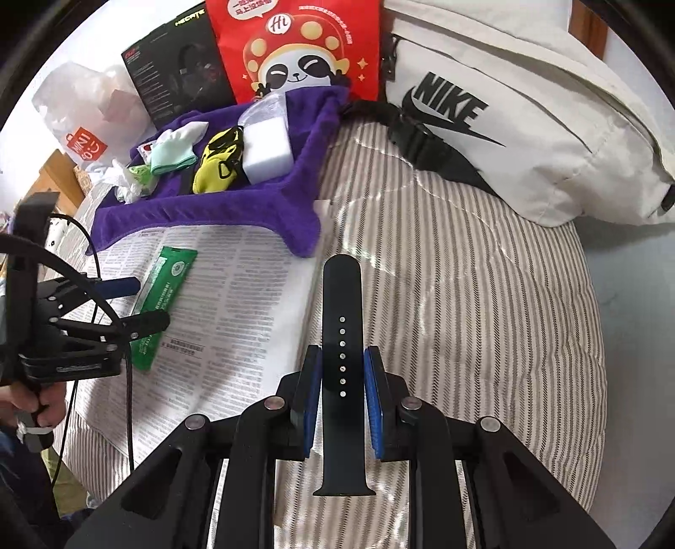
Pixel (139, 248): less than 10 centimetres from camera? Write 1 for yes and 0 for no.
0

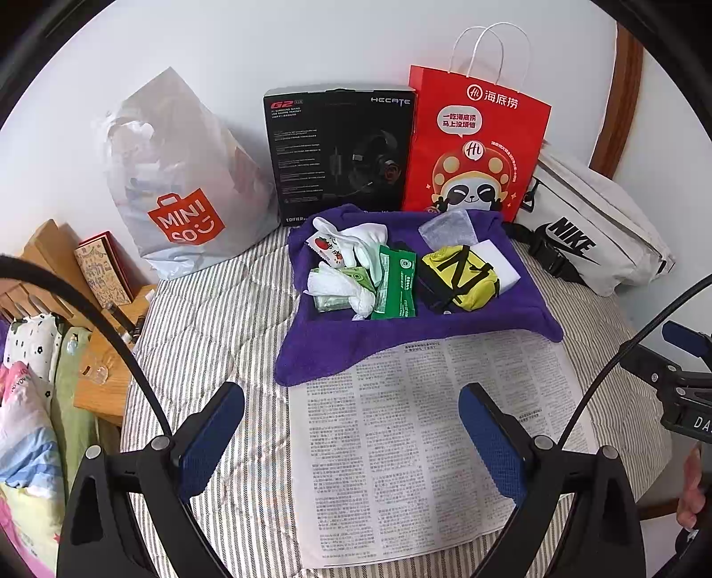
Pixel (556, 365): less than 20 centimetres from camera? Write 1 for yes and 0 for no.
0

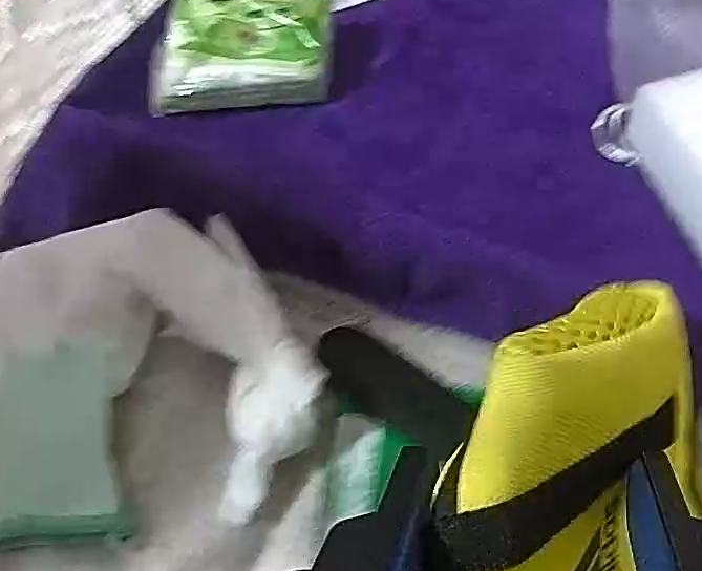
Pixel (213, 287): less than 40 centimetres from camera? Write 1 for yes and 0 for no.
1

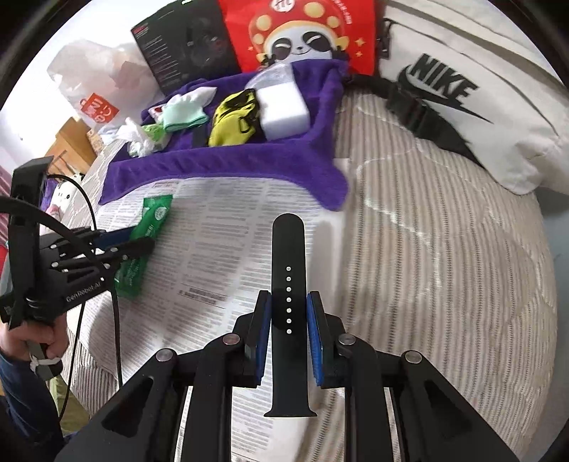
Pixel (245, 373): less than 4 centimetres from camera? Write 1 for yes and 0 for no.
0

